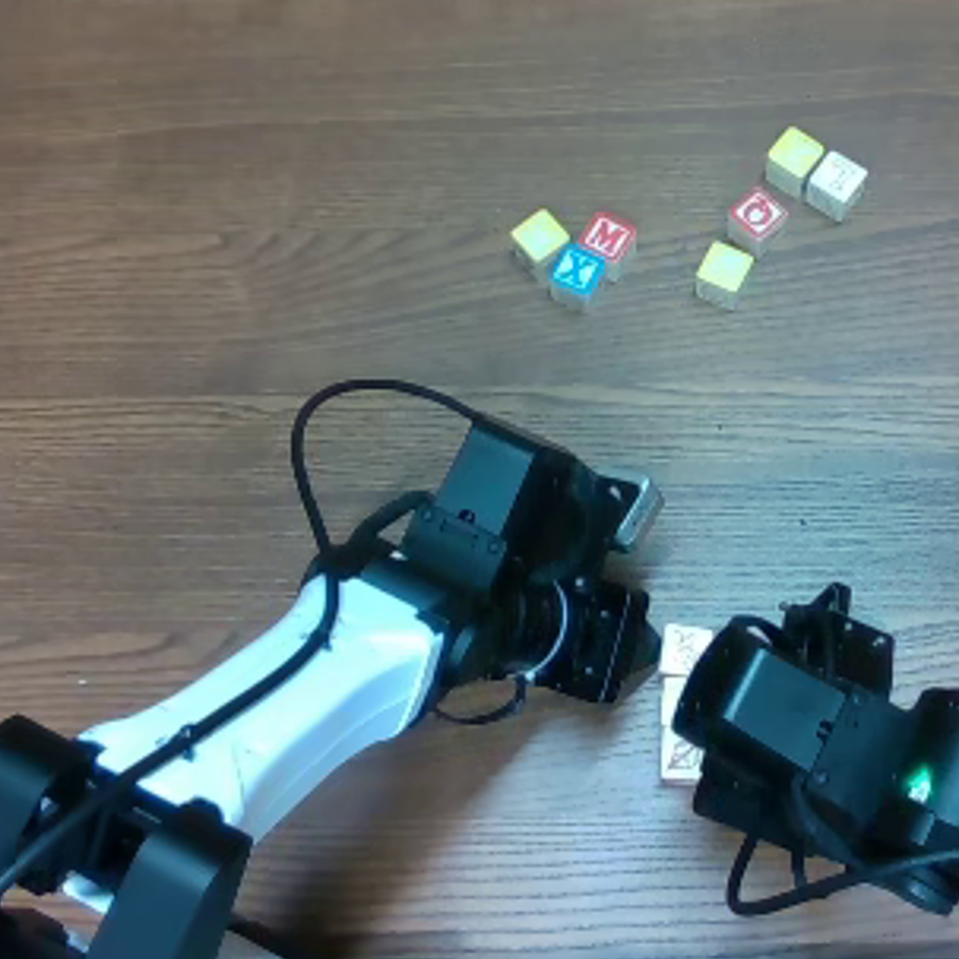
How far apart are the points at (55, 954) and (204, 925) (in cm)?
6.2
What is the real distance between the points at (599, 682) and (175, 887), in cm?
36.3
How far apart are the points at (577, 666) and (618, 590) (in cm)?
4.7
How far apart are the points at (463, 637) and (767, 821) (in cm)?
19.3
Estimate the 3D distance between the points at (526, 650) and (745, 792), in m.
0.133
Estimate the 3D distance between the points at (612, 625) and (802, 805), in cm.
15.3
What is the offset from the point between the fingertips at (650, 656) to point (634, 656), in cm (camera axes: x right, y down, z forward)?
-1.0, -0.1, -0.9
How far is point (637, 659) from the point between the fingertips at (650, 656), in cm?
1.8
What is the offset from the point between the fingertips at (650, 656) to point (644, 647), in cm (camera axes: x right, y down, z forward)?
-0.4, -0.9, -1.8
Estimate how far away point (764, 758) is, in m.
0.628
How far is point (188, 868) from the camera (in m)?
0.435
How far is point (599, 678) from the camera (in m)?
0.776
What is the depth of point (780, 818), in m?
0.712
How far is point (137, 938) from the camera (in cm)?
43.2
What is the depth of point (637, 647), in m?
0.867
